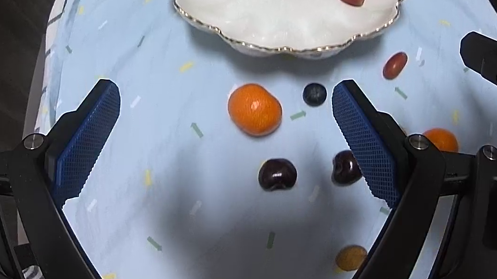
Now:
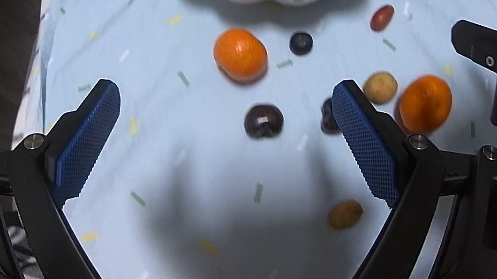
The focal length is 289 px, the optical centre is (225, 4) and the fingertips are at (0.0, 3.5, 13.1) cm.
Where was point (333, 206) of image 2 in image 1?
[340, 251]
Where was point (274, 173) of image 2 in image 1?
[286, 221]
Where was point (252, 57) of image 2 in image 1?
[267, 116]
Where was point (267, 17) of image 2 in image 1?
[281, 66]
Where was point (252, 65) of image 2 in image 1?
[267, 123]
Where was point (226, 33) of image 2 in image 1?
[241, 89]
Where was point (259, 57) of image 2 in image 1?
[274, 114]
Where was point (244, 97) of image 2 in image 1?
[258, 149]
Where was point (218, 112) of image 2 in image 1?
[232, 163]
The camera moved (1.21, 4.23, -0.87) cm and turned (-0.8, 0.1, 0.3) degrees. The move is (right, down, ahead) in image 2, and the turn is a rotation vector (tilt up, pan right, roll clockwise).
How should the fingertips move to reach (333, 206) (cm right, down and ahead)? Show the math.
In image 1: (340, 251)
Lens distortion: too large to triangulate
Estimated depth ≈ 16.1 cm
Right of the camera ≈ 7.9 cm
Down from the camera ≈ 14.8 cm
From the fingertips = (right, down, depth) - fingertips = (7.9, 14.8, 16.1) - (0.0, 3.5, 13.1) = (7.9, 11.3, 3.0) cm
Would the fingertips close on that exact spot? no
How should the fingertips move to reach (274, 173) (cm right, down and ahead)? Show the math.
In image 1: (286, 221)
Lens distortion: too large to triangulate
Estimated depth ≈ 18.7 cm
Right of the camera ≈ 3.7 cm
Down from the camera ≈ 12.7 cm
From the fingertips = (right, down, depth) - fingertips = (3.7, 12.7, 18.7) - (0.0, 3.5, 13.1) = (3.7, 9.2, 5.6) cm
Would the fingertips close on that exact spot? no
